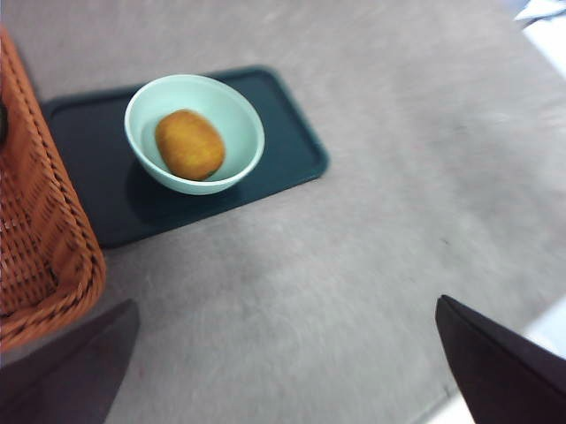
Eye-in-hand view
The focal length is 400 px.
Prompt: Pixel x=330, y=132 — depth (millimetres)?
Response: 499 millimeters.

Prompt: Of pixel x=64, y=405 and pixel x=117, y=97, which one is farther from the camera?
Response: Pixel x=117, y=97.

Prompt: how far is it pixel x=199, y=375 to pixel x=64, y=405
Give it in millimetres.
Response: 255 millimeters.

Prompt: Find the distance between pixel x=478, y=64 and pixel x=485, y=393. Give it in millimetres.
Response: 705 millimeters.

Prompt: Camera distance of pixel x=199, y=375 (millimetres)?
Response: 326 millimeters.

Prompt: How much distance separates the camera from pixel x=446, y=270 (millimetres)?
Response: 457 millimeters.

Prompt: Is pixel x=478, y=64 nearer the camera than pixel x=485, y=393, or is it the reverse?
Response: Pixel x=485, y=393.

